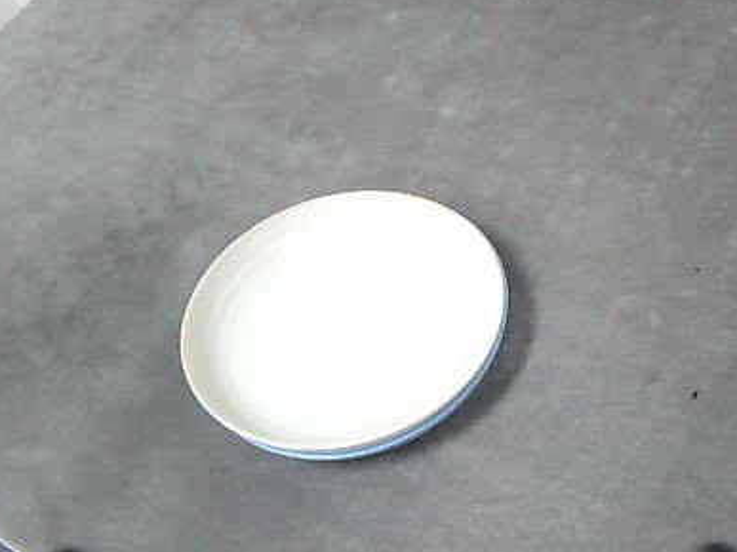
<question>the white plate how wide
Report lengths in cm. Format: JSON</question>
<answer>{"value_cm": 20.2}</answer>
